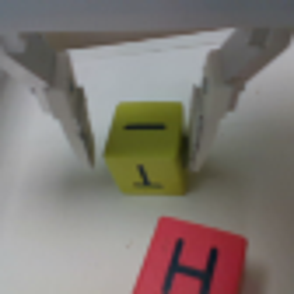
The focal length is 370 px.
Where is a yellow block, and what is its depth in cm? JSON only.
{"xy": [148, 148], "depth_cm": 18.3}
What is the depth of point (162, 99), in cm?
23.8
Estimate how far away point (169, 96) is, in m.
0.24
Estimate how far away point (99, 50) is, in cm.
28.2
